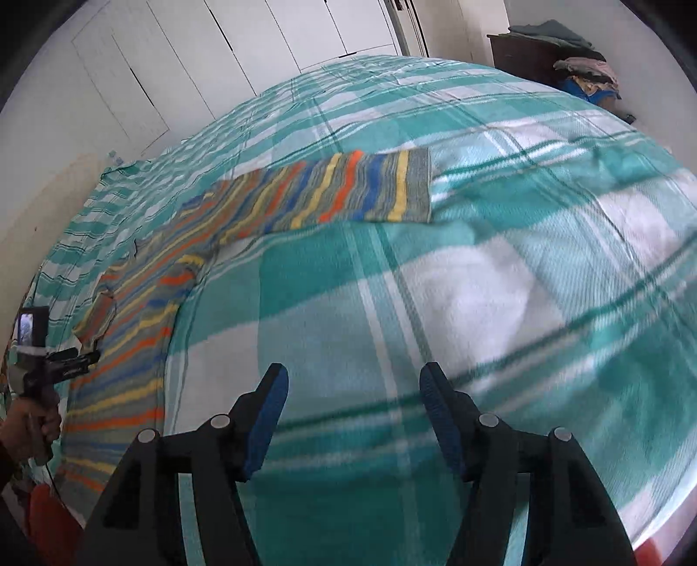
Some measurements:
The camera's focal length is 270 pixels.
Pixel <382, 229> — depth?
A) 18.9 centimetres
B) 81.7 centimetres
C) 39.3 centimetres
D) 9.1 centimetres
A) 18.9 centimetres
Pixel <508, 455> — depth?
A) 5.5 centimetres
B) 11.8 centimetres
A) 5.5 centimetres
Pixel <257, 144> — depth?
A) 80.4 centimetres
B) 43.5 centimetres
B) 43.5 centimetres
